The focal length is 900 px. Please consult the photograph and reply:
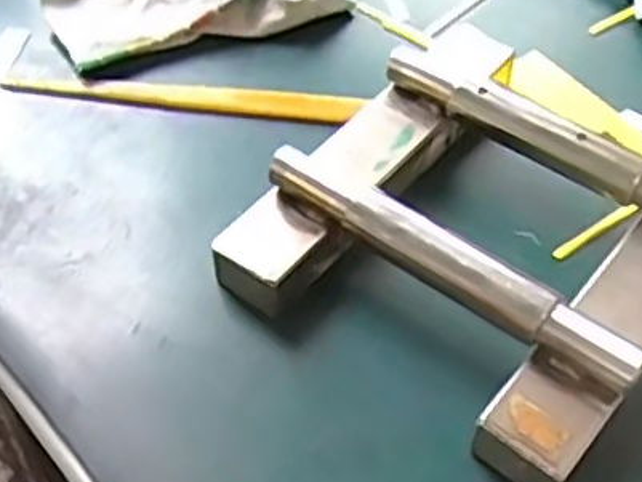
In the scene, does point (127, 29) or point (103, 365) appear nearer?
point (103, 365)

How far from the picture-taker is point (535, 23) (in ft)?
1.81

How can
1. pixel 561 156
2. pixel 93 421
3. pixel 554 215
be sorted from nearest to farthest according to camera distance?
pixel 93 421, pixel 561 156, pixel 554 215

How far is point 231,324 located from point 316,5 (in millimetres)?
219

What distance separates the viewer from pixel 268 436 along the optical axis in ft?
1.21

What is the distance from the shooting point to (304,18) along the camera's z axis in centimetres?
53.4

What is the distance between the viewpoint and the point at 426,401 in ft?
1.24

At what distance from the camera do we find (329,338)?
40.0cm

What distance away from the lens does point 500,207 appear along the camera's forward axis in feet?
1.48

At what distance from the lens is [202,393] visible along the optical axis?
1.255ft

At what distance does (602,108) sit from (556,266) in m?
0.12

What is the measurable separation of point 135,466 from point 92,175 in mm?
170

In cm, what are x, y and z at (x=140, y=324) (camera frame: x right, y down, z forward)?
(-8.2, 3.8, 40.6)

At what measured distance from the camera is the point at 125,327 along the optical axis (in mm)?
405

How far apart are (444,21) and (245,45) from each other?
0.12 meters

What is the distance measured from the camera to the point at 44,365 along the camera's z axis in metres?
0.39

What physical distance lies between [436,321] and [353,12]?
227 millimetres

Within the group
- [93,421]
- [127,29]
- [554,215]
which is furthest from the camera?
[127,29]

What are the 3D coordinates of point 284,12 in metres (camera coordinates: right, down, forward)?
(-0.021, -0.133, 0.526)

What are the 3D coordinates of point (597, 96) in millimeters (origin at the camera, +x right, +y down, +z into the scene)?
(151, -79, 501)

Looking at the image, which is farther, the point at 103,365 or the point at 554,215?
the point at 554,215

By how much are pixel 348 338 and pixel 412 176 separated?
10.1cm
